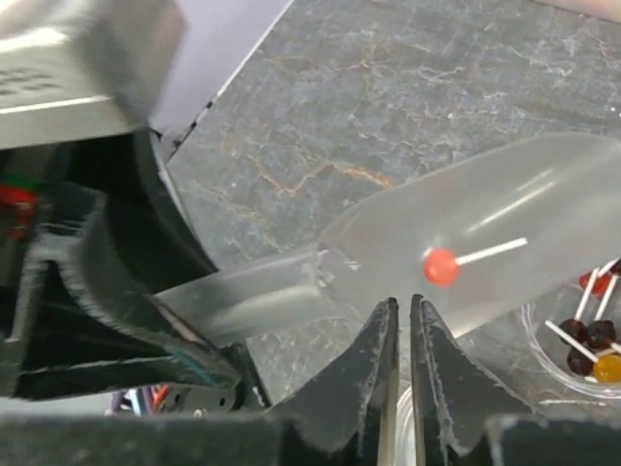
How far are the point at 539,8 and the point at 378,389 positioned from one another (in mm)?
367

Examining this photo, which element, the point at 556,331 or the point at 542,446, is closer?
the point at 542,446

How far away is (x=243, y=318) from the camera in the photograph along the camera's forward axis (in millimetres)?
227

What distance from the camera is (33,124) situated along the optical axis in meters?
0.128

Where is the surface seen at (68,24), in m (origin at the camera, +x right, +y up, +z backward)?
(-0.041, 0.036, -0.109)

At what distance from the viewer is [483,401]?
79 mm

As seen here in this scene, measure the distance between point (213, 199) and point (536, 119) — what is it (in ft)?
1.066

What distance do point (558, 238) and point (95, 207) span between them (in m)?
0.135

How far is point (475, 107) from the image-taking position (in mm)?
384

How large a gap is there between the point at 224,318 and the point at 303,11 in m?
0.443

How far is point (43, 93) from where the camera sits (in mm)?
120

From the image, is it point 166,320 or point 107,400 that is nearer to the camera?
point 166,320

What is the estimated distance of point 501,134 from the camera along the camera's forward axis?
36.0 centimetres

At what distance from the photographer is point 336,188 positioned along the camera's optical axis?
45.4 centimetres

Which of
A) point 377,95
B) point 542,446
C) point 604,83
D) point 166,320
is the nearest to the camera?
point 542,446

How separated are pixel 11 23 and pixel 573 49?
327 millimetres

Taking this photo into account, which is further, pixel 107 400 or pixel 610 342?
pixel 107 400

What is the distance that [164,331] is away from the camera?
206 mm

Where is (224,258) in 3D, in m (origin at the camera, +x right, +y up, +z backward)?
(-0.071, -0.022, -0.523)

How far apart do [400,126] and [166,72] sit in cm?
31.5

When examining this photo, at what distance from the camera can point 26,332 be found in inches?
7.16

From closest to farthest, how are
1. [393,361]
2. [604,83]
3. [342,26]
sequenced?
[393,361] < [604,83] < [342,26]

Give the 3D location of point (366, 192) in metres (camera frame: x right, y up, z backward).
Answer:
(0.042, 0.030, -0.429)
